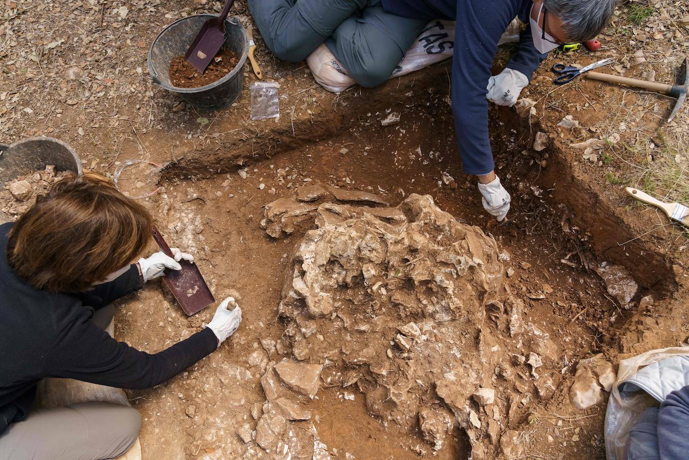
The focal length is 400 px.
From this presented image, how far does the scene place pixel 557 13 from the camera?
76.7 inches

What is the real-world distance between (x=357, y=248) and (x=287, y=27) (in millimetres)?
1618

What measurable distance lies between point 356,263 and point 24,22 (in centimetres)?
324

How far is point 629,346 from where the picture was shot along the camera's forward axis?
6.86 feet

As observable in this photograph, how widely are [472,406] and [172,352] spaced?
5.04 ft

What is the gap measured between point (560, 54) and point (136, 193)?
121 inches

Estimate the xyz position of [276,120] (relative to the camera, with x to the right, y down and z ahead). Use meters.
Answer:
(-0.49, -0.78, 2.86)

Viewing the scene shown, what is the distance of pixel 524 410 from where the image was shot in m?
2.10

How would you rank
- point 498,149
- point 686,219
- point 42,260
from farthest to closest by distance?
point 498,149 → point 686,219 → point 42,260

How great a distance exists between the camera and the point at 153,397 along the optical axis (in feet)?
7.16

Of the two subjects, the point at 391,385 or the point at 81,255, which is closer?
the point at 81,255

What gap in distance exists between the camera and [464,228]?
7.51ft

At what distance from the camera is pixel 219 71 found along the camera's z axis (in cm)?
279

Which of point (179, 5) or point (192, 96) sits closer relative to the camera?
point (192, 96)

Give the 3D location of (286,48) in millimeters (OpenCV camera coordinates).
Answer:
(-400, -1241, 2734)

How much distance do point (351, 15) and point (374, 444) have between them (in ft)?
8.87

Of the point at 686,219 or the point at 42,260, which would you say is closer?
the point at 42,260

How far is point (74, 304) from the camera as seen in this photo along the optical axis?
5.36 ft

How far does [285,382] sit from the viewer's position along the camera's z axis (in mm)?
2152

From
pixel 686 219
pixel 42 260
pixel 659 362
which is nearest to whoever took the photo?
pixel 42 260

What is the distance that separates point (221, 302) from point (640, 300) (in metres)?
2.46

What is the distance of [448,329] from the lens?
7.00 feet

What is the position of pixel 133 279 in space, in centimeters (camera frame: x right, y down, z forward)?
(-120, 28, 227)
